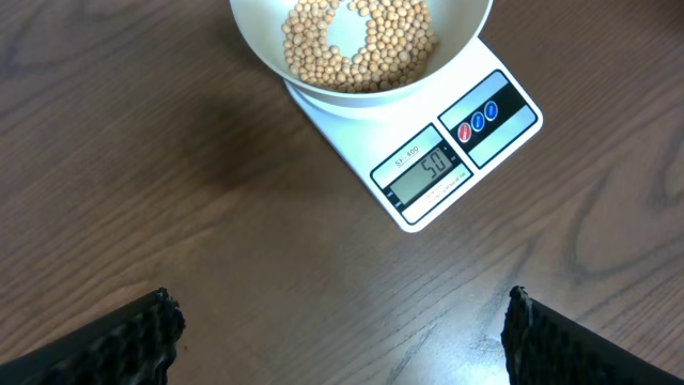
Operator: State the lateral offset of the digital scale at column 421, row 144 with respect to the gripper tips.
Robot: right by 6.3 centimeters
Operator: Determine the lateral and vertical displacement of the end effector required to align it with the white bowl at column 264, row 36 in the gripper frame.
Robot: left by 5.7 centimeters and up by 6.3 centimeters
Operator: Looking down the gripper's axis, how far ahead of the tips is the digital scale at column 421, row 144?
Robot: 20.4 centimeters
